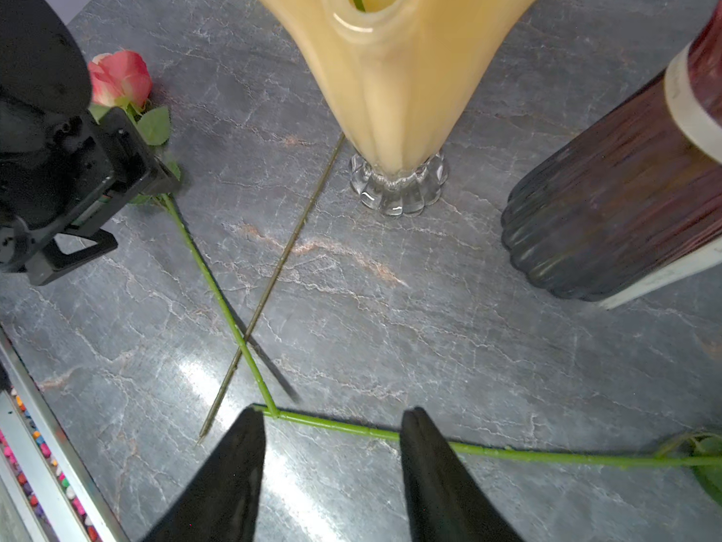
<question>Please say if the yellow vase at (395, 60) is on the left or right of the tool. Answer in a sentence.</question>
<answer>Relative to my fingers, the yellow vase at (395, 60) is on my right.</answer>
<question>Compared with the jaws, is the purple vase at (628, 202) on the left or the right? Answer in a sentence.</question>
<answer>To reach the purple vase at (628, 202), the hand has to go right.</answer>
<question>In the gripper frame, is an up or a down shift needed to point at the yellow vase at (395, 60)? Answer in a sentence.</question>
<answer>To aim directly at the yellow vase at (395, 60), the end effector must shift, in its own frame, up.</answer>
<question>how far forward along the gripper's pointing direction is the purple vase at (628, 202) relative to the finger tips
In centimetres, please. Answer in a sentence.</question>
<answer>To be level with the purple vase at (628, 202), the gripper must still advance 9.0 centimetres.</answer>
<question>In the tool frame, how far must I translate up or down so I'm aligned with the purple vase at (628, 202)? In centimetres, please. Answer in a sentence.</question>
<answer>The up/down move of the end effector in its own frame that lines it up with the purple vase at (628, 202) is 3.3 centimetres up.</answer>
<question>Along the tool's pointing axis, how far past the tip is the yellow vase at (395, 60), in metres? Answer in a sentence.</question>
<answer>The gripper's remaining advance to be level with the yellow vase at (395, 60) is 0.071 metres.</answer>
